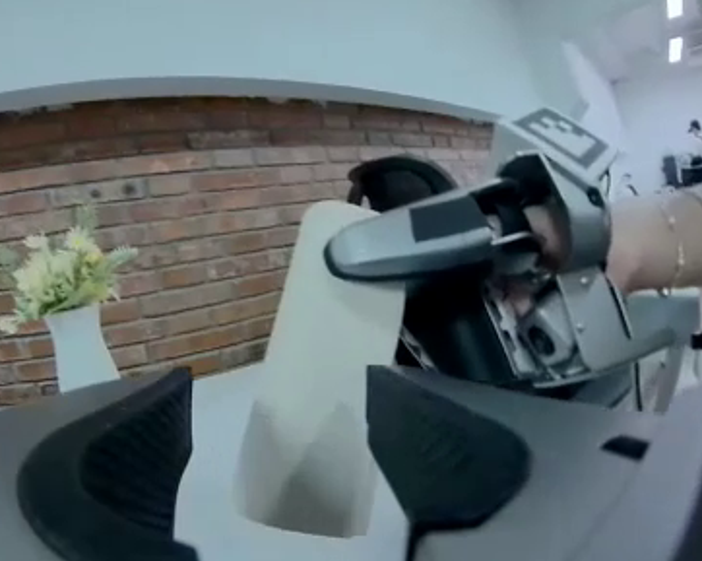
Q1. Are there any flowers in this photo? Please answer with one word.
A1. Yes

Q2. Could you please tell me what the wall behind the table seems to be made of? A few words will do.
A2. Reddish-brown bricks

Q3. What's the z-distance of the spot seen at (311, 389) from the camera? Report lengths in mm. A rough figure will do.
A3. Approximately 148 millimeters.

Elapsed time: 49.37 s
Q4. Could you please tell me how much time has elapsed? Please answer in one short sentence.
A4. The elapsed time is 49.37 seconds.

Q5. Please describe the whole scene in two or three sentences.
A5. A gripper with dark, ridged fingertips is in the foreground, facing a tall, pale, tapered object on a white surface. Another grey and black gripper device reaches in from the right, with a person's arm behind it. In the background are a vase of pale yellow flowers on the left and part of a bright room on the right.

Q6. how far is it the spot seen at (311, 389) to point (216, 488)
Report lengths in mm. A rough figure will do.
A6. My estimate is 294 millimeters.

